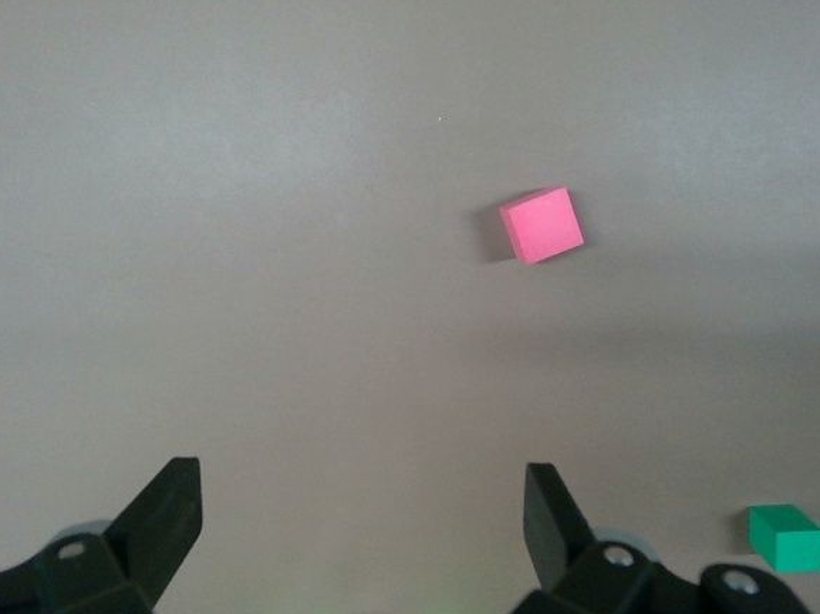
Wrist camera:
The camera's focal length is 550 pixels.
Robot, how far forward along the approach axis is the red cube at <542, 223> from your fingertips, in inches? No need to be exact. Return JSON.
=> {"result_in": 15}
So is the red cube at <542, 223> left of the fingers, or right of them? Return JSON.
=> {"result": "right"}
